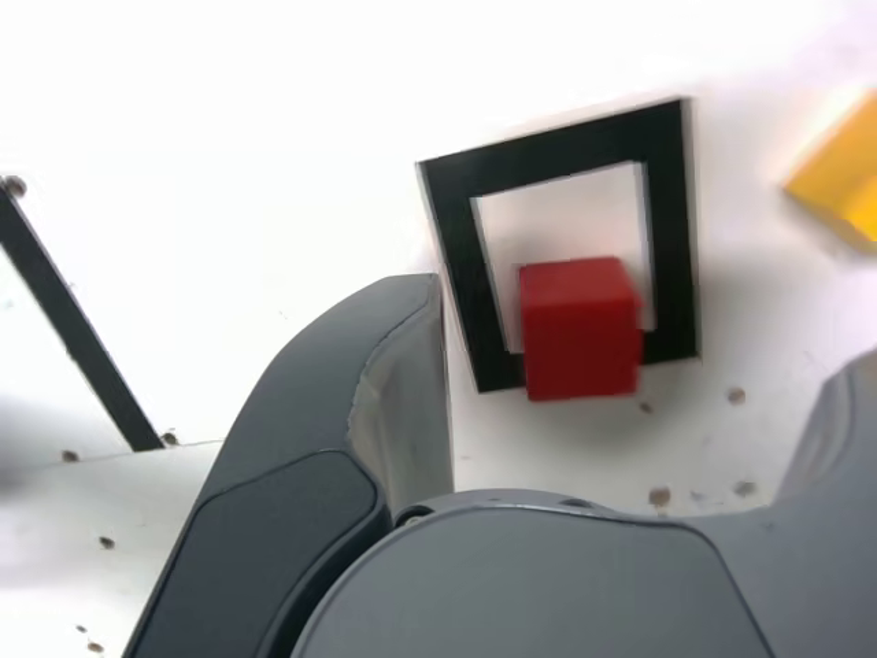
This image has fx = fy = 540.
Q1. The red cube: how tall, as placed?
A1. 4cm.

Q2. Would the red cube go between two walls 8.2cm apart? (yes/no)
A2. Yes.

